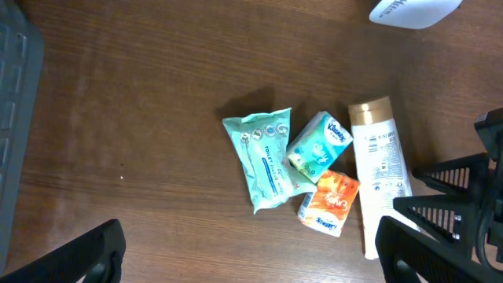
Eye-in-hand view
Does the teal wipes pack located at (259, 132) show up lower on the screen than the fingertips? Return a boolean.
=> false
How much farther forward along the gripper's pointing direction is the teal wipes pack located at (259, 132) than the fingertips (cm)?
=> ~20.0 centimetres
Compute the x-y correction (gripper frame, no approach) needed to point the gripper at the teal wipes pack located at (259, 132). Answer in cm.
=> 0.9 centimetres right; 4.8 centimetres down
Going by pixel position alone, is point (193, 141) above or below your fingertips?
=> above
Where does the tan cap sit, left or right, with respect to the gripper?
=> right
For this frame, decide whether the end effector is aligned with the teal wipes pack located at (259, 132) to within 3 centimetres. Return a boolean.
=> false
